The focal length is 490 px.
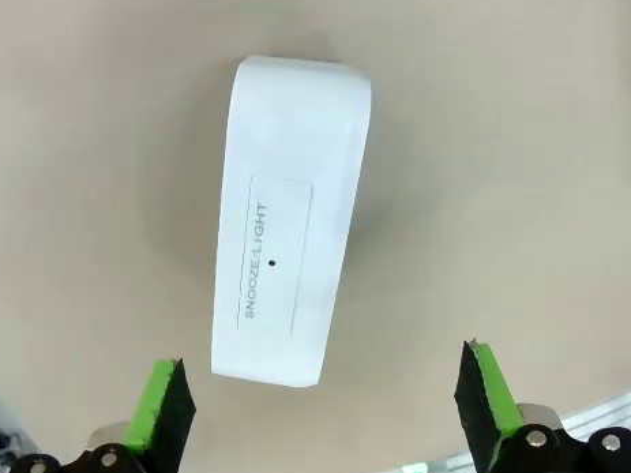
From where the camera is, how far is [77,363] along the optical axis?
287mm

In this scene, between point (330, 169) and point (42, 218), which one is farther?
point (42, 218)

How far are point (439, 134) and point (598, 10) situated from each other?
0.377ft

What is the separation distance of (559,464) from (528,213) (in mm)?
194

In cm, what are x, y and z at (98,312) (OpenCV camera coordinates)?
(-12.8, 4.6, 27.2)

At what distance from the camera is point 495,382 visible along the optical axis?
11.7 centimetres

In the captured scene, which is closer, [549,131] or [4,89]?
[4,89]

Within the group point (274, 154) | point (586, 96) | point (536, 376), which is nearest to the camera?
point (274, 154)

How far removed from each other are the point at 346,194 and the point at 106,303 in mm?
172

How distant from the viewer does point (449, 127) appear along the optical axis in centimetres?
23.8

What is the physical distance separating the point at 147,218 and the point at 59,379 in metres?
0.14

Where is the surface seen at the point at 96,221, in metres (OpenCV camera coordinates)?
(-0.117, -0.007, 0.246)

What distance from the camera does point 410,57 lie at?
0.22m

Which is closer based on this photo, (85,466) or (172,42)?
(85,466)

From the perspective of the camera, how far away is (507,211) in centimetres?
26.0

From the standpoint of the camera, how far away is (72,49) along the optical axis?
0.677ft

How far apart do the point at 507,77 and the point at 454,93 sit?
30mm

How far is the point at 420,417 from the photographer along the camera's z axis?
324mm

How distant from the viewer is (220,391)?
0.30 metres

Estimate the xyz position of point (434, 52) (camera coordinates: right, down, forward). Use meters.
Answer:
(0.058, -0.087, 0.221)

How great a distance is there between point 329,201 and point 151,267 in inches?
5.20

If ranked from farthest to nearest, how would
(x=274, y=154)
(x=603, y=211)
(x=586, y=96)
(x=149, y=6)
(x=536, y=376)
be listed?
1. (x=536, y=376)
2. (x=603, y=211)
3. (x=586, y=96)
4. (x=149, y=6)
5. (x=274, y=154)

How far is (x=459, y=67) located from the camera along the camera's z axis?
0.737 feet
